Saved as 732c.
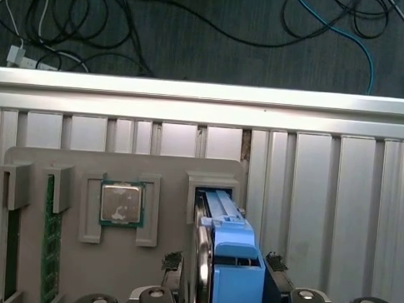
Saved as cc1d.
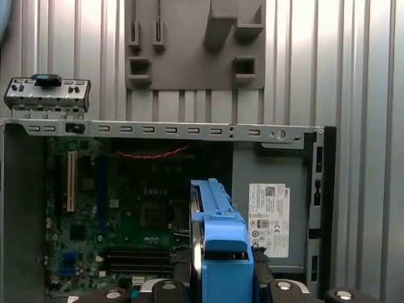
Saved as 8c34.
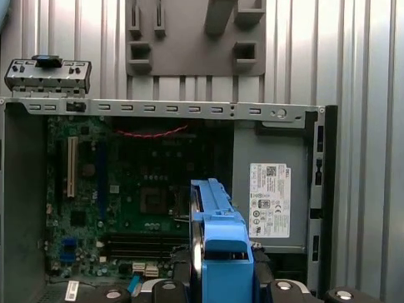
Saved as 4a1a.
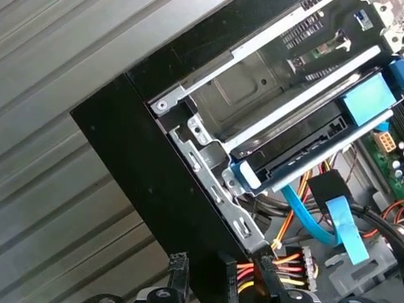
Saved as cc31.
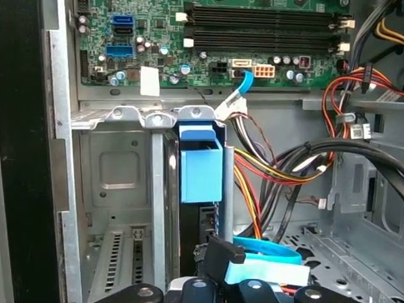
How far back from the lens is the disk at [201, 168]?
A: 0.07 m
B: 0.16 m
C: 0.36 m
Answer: B: 0.16 m
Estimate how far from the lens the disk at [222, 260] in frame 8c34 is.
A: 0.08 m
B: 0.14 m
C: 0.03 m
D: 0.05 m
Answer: B: 0.14 m
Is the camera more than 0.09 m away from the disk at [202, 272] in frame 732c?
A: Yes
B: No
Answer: A: Yes
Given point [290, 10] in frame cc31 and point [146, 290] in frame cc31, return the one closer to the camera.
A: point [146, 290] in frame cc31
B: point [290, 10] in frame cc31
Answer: A: point [146, 290] in frame cc31
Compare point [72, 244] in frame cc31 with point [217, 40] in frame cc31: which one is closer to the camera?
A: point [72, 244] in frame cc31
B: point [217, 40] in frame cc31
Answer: A: point [72, 244] in frame cc31
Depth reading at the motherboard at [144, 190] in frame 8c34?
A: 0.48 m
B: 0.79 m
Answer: A: 0.48 m
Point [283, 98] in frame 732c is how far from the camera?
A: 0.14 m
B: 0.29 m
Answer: B: 0.29 m
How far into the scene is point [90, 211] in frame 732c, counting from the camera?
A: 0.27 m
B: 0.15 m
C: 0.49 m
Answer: A: 0.27 m
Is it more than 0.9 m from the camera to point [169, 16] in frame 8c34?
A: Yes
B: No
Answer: B: No
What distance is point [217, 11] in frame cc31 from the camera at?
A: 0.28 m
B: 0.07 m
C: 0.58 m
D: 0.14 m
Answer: A: 0.28 m
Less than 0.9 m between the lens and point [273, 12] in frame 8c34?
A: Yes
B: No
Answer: A: Yes
